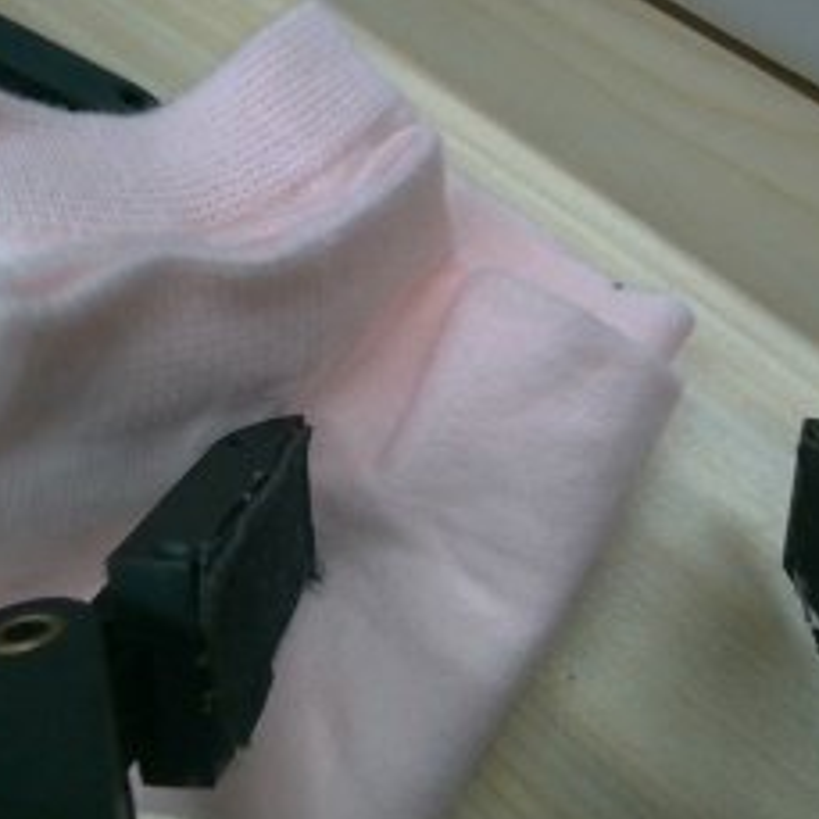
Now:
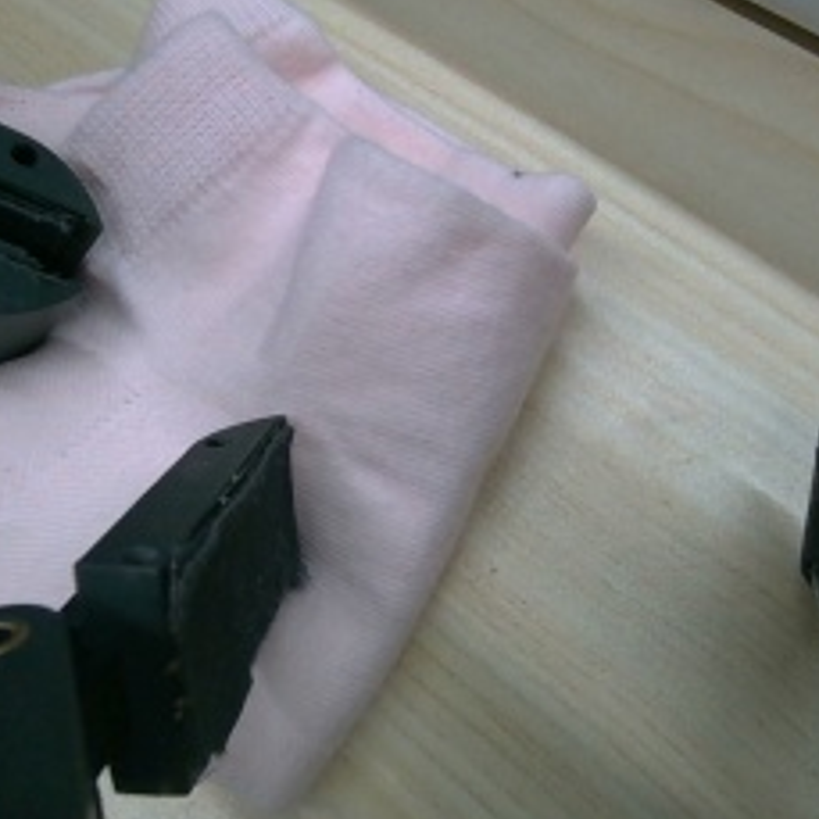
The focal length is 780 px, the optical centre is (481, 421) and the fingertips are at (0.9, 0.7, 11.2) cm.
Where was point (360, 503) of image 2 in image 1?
[464, 614]
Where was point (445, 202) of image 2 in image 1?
[567, 322]
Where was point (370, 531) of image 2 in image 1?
[472, 643]
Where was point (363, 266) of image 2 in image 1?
[483, 379]
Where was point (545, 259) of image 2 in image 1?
[659, 381]
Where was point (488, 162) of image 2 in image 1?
[586, 268]
